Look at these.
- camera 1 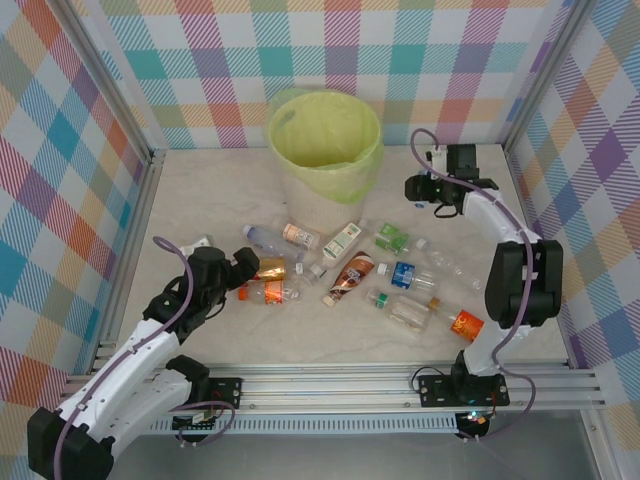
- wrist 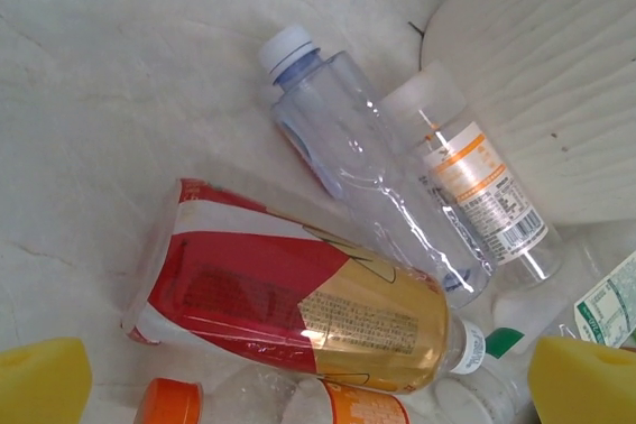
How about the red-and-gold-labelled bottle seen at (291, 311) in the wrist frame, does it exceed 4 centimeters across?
Yes
